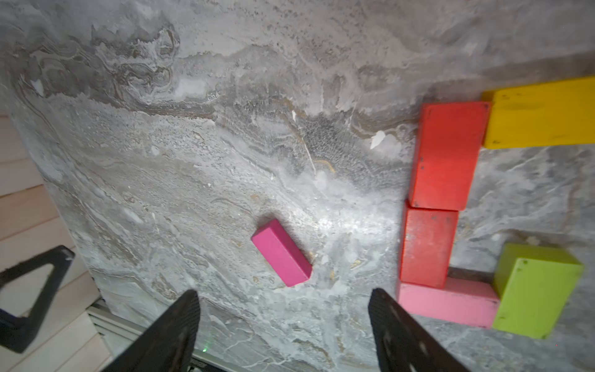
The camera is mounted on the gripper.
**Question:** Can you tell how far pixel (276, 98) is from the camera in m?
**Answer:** 0.16 metres

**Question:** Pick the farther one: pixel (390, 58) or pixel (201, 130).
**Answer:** pixel (201, 130)

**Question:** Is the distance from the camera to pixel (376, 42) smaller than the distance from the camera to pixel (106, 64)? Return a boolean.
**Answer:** true

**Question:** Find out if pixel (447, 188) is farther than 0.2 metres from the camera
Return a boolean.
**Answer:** false

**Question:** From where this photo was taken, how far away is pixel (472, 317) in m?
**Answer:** 0.15 metres

